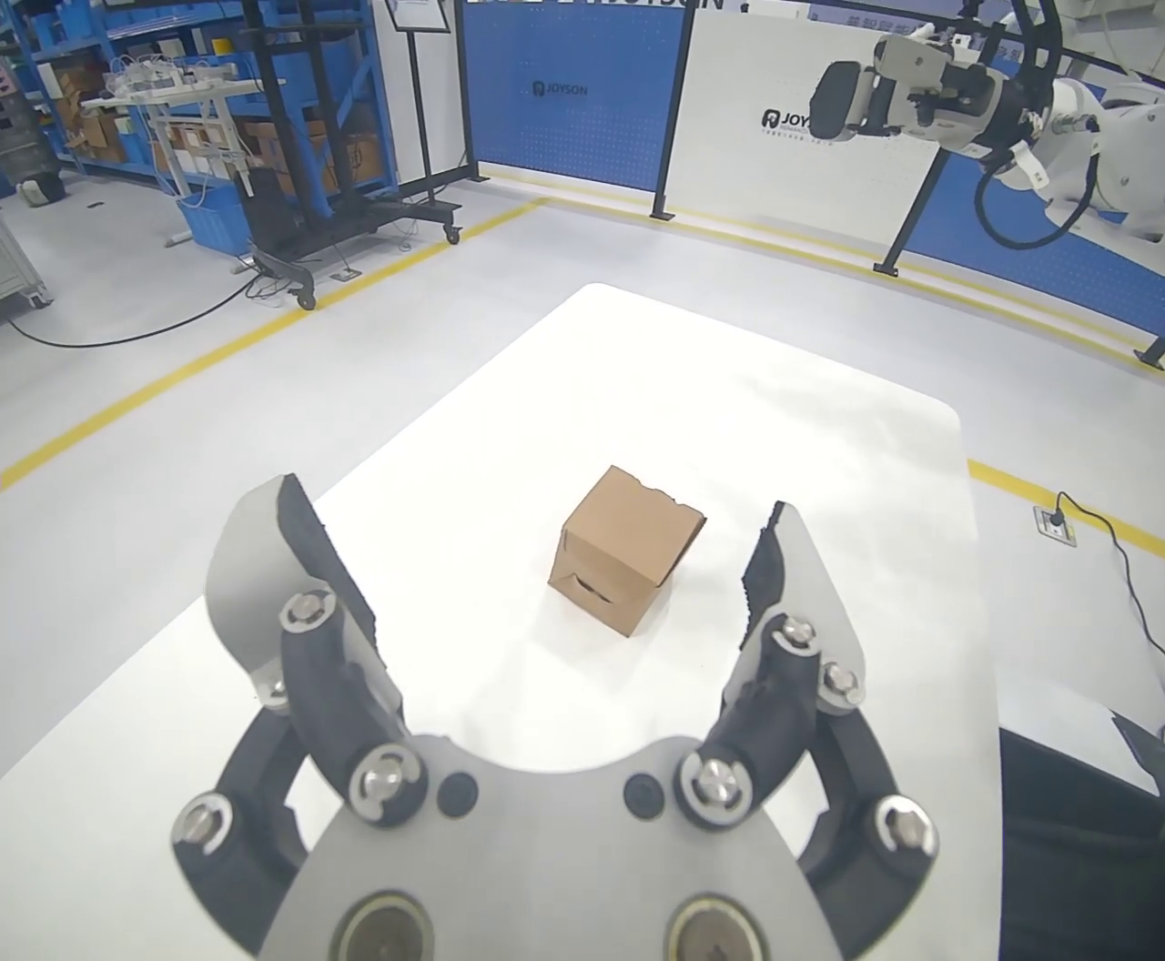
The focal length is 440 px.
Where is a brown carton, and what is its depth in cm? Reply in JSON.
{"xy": [629, 535], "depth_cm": 30.4}
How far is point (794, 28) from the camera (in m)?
1.965
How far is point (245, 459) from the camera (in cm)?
127.7
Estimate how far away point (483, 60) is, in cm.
276.9
